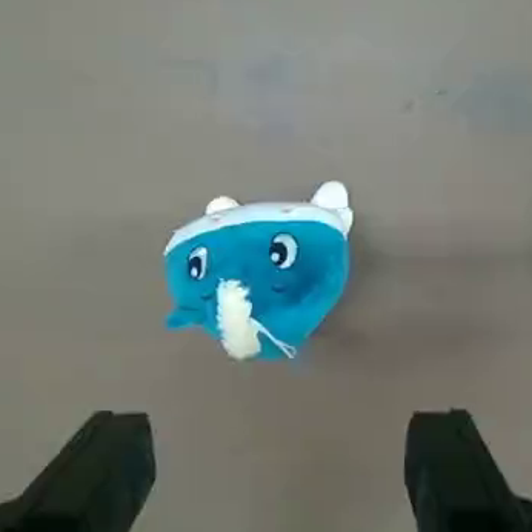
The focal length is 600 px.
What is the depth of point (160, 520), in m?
0.635
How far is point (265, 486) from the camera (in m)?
0.628
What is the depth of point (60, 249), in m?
0.586
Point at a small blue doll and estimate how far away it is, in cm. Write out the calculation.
Pixel: (309, 277)
Opposite edges: (166, 277), (348, 268)
Size in pixels = √((348 - 166)² + (277 - 268)²) = 182 px
Actual size ≈ 13.3 cm
Distance from the camera = focal length × actual size / size in pixels = 600 × 13.3 / 182 = 43.8 cm
